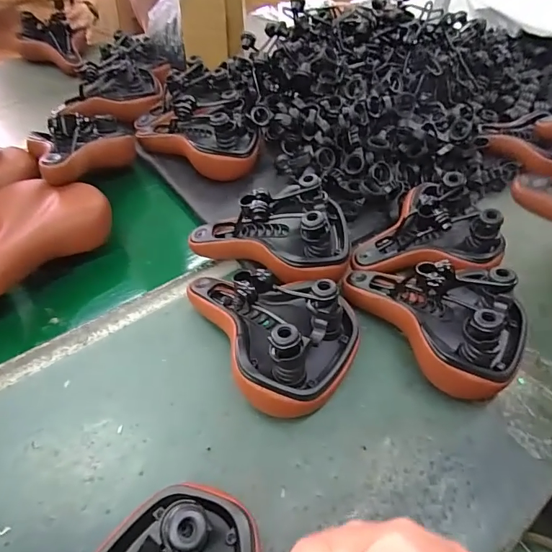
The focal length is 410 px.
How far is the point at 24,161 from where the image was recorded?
77.0 centimetres

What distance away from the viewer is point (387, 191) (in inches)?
29.31

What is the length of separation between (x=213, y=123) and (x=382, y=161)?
0.323 meters

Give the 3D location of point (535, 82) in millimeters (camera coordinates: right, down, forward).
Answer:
(724, -541, 1134)

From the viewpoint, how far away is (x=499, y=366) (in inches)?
20.53

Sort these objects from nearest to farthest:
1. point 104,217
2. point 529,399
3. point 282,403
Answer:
1. point 282,403
2. point 529,399
3. point 104,217

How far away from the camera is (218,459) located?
482mm

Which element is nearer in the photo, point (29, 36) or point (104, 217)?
point (104, 217)

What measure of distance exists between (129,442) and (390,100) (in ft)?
2.370

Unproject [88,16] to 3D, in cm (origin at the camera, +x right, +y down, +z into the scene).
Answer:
(-55.1, -76.2, 119.1)

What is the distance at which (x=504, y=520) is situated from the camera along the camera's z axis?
17.66 inches

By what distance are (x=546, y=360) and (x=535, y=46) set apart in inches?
45.36

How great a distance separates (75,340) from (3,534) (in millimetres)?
235

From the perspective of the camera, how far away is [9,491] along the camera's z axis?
45.1 cm

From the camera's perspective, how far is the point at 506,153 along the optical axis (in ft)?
2.929

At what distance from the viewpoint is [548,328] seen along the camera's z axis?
0.648 m

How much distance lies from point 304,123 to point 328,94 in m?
0.111

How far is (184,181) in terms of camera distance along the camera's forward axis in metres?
0.799

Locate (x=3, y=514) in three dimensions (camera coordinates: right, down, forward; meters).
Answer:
(-0.292, 0.255, 0.435)

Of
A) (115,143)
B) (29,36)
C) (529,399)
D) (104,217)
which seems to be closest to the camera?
(529,399)

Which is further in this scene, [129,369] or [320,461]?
[129,369]

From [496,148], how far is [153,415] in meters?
0.881

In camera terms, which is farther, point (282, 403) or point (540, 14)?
point (540, 14)
